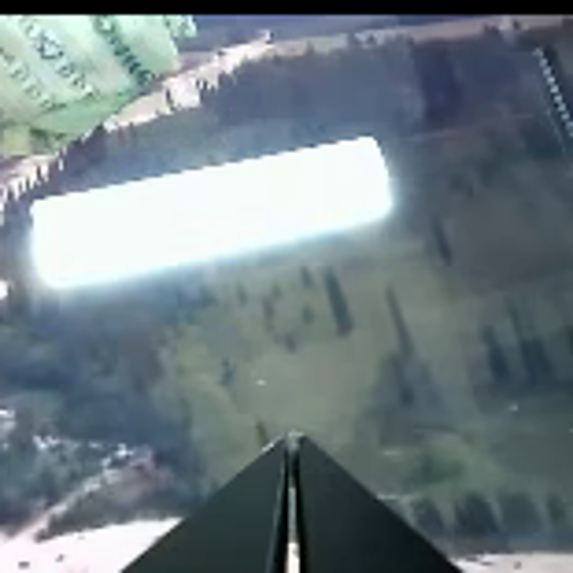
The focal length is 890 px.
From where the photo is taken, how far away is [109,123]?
0.495 meters

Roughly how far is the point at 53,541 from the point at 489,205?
1.041 feet

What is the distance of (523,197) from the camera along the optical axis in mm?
553

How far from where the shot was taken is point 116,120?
1.630 feet

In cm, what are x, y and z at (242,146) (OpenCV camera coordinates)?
(-2.5, -8.0, 51.3)

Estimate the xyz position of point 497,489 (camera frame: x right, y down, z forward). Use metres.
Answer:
(0.117, 0.113, 0.490)

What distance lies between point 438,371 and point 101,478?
196mm

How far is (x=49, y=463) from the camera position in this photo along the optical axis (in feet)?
1.404

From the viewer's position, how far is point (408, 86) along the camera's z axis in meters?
0.553

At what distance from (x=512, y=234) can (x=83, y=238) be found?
25.4 cm

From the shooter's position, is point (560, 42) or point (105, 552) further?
point (560, 42)

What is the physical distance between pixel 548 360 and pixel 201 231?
0.216m

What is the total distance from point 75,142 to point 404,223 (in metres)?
0.193

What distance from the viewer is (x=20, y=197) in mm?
473

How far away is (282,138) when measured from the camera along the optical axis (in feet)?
1.710

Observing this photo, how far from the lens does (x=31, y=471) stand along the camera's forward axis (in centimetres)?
42.8

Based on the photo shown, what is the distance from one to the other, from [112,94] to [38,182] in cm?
6.5

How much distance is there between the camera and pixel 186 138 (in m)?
0.506

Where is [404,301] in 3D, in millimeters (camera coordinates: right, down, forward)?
(68, 9, 510)
